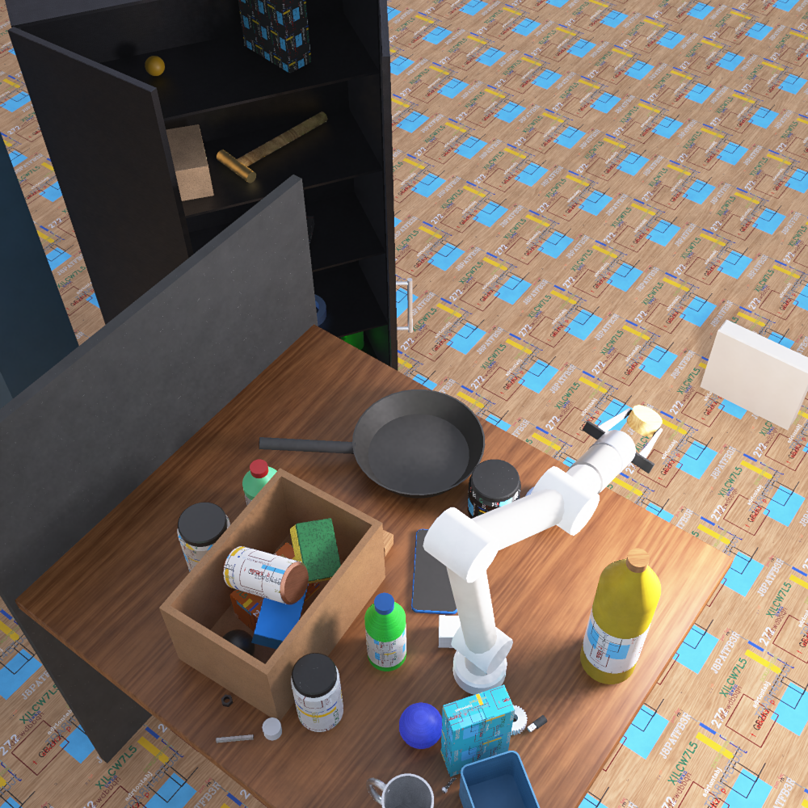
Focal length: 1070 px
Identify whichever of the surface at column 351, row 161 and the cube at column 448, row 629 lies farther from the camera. The surface at column 351, row 161
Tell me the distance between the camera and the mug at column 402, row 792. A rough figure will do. About 1.5 m
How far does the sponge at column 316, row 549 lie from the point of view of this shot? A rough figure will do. About 1.7 m
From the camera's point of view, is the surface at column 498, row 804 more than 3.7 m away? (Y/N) N
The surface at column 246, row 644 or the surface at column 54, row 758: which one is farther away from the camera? The surface at column 54, row 758
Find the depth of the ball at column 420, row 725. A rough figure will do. About 1.6 m
